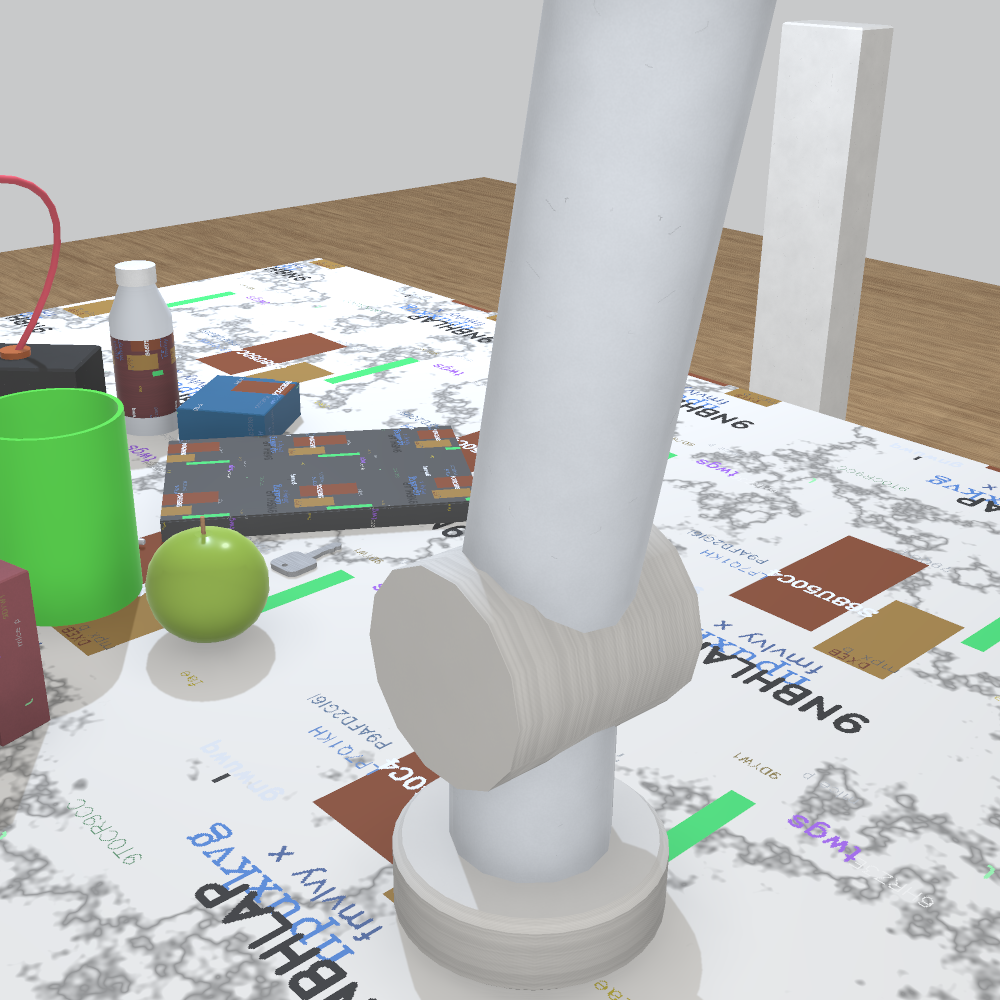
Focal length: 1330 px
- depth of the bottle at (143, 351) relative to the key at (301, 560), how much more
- Estimated 18 cm.
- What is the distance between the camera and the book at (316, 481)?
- Approximately 93 cm.
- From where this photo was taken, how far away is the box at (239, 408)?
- The depth is 102 cm.
